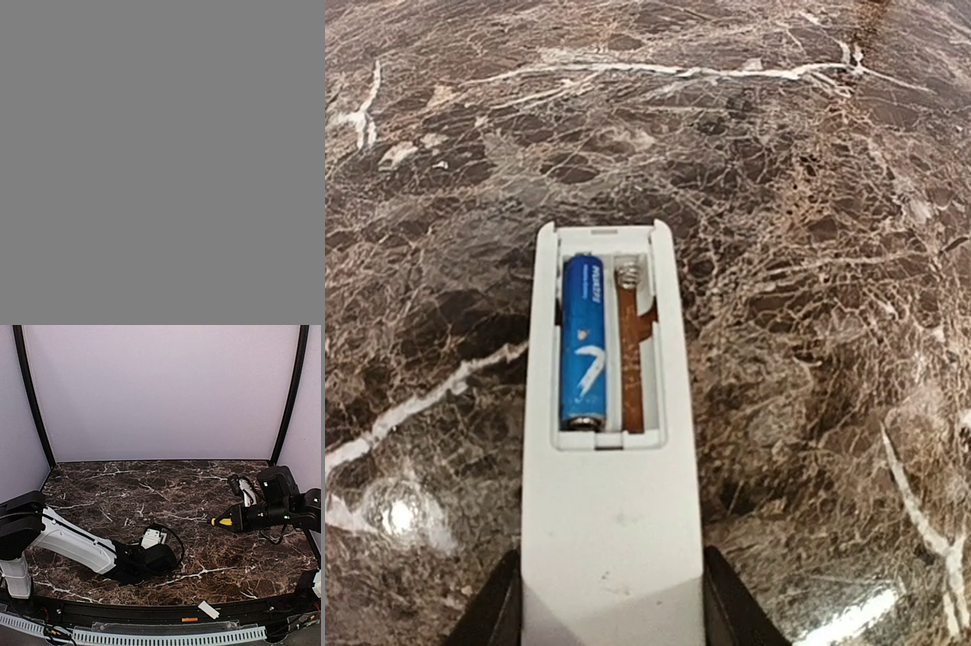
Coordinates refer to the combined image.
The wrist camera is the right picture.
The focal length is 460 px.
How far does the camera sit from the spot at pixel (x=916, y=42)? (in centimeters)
Measured from the camera, the spot at pixel (x=916, y=42) is 21.5 cm away.
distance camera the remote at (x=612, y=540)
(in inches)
The z-distance from the camera to the remote at (x=612, y=540) is 3.2 in.
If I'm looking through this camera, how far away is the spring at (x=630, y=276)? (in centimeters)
From the lens, the spring at (x=630, y=276) is about 11.9 cm away.
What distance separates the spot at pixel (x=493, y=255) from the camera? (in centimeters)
Relative to the camera, the spot at pixel (x=493, y=255) sits at a depth of 13.5 cm.
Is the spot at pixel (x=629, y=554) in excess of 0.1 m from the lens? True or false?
False
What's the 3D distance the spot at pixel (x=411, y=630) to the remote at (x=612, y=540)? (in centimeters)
The estimated distance from the remote at (x=612, y=540) to the spot at pixel (x=411, y=630) is 6.6 cm.
